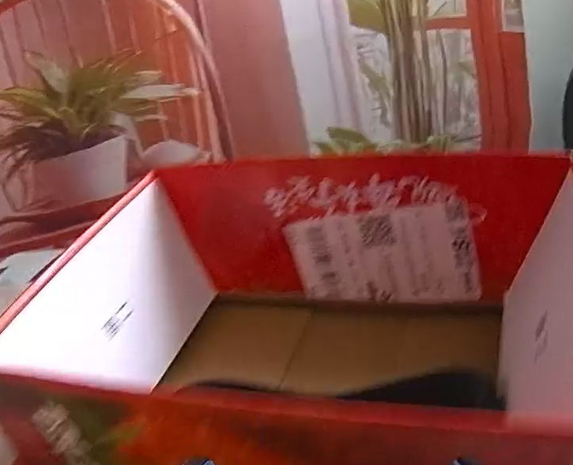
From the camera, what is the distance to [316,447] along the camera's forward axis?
20.3 cm

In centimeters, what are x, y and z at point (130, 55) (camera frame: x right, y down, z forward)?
(-22.2, -25.6, 79.6)

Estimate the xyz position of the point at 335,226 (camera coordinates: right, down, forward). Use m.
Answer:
(0.034, -0.005, 0.419)

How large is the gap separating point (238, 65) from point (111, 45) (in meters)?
0.186

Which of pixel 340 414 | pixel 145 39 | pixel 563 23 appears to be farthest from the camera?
pixel 563 23

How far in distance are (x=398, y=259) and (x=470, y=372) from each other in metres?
0.102

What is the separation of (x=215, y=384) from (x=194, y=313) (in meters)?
0.073

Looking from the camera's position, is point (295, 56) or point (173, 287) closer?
point (173, 287)

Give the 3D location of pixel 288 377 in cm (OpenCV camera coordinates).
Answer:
(0.1, 9.9, 39.7)

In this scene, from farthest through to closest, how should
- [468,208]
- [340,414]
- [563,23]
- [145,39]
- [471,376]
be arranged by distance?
[563,23], [145,39], [468,208], [471,376], [340,414]

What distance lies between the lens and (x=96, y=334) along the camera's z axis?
0.364 metres

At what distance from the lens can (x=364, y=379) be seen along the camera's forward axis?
38.1 cm

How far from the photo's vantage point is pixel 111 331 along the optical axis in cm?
37.7

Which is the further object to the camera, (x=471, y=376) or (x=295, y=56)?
(x=295, y=56)

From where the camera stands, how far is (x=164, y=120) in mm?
851

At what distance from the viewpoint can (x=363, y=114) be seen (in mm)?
902

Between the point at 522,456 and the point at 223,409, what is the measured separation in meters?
0.108

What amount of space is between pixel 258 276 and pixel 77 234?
0.530m

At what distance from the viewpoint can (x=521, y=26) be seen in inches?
34.68

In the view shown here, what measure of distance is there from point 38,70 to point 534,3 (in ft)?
3.384

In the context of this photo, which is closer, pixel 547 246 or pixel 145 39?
pixel 547 246

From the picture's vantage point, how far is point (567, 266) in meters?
0.286

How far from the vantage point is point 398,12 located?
0.837 metres
